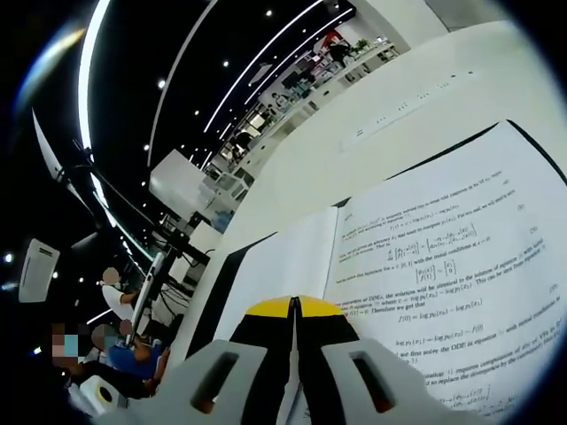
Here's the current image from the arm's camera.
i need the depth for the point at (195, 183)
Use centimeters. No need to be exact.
424 cm.
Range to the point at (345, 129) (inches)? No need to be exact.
13 in.
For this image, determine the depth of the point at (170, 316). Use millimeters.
1257 mm.
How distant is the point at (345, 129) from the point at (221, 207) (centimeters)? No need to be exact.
391 cm.
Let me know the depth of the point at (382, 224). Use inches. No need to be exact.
5 in.
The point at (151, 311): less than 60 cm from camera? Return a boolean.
False
